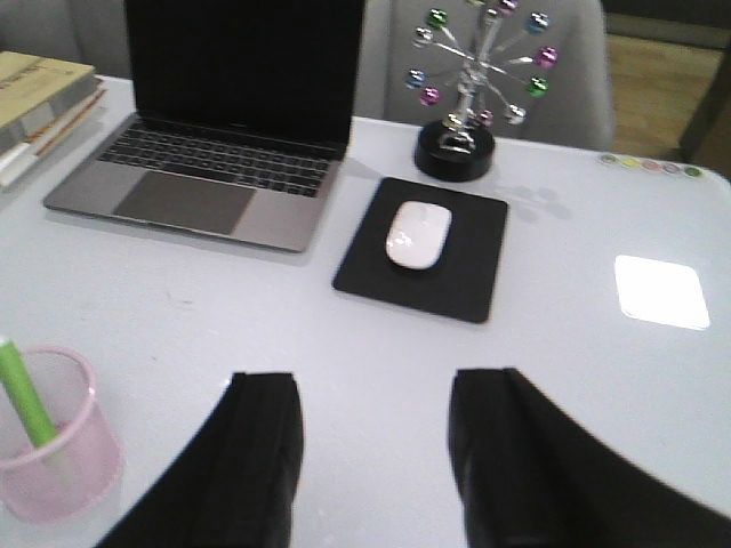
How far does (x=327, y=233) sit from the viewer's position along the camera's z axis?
63.3 centimetres

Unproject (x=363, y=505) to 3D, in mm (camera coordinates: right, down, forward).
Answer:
(1, 182, 422)

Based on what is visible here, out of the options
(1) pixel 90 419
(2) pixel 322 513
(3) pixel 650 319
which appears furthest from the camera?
(3) pixel 650 319

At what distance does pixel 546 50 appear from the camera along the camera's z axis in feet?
2.054

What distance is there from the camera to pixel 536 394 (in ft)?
0.328

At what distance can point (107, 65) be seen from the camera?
111.5cm

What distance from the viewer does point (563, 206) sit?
0.695 metres

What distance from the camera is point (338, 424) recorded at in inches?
18.37

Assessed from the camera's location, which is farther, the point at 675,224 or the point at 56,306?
the point at 675,224

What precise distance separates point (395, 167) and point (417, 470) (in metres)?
0.409

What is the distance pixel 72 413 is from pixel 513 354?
373 millimetres

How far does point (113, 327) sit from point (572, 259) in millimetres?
479

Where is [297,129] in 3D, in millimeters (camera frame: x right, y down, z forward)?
(-85, -172, 740)

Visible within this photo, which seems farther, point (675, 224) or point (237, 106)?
point (237, 106)

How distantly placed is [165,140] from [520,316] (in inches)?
19.24

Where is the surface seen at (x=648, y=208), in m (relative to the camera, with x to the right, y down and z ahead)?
(0.354, -0.065, 0.701)

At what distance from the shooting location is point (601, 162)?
76.7cm

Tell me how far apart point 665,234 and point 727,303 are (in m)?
0.108

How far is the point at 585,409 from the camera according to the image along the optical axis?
492mm

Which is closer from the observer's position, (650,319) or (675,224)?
(650,319)

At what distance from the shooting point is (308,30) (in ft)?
2.191

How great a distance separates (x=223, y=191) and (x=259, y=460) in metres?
0.603

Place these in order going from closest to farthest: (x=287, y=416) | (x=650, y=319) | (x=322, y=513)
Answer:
(x=287, y=416) → (x=322, y=513) → (x=650, y=319)
